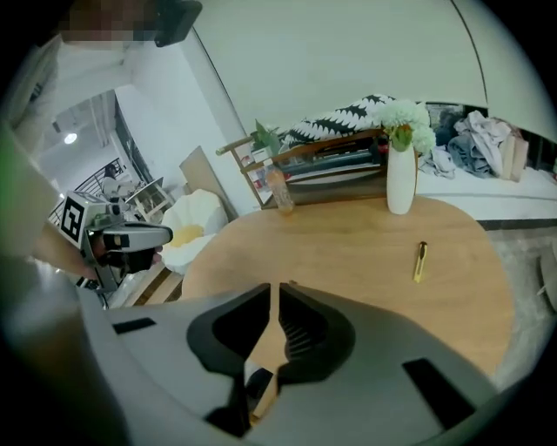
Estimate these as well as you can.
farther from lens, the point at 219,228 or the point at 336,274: point at 219,228
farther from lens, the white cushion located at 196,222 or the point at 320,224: white cushion located at 196,222
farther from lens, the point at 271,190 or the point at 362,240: point at 271,190
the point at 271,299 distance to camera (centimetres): 26.8
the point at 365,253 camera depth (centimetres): 26.4
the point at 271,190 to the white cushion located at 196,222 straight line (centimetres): 121.4
